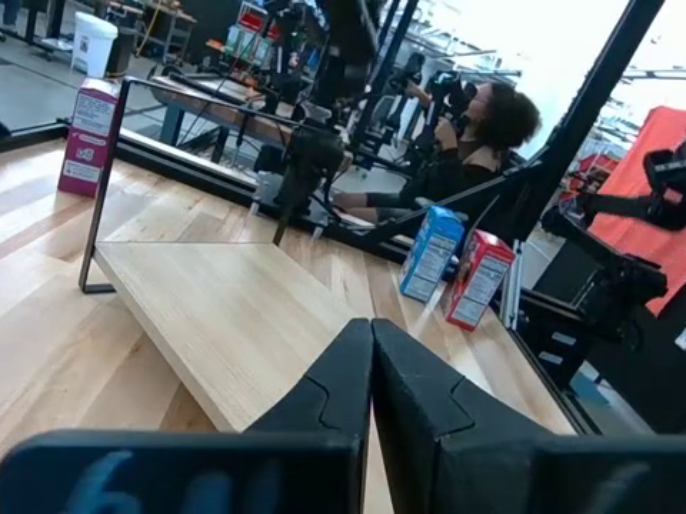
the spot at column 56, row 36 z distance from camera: 5.1 m
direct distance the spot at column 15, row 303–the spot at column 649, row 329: 3.4 m
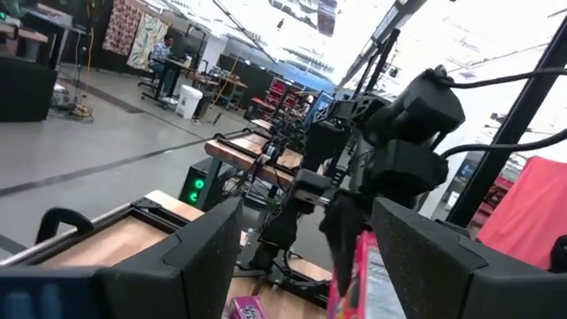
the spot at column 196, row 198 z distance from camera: 2.2 m
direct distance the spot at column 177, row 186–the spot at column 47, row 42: 2.4 m
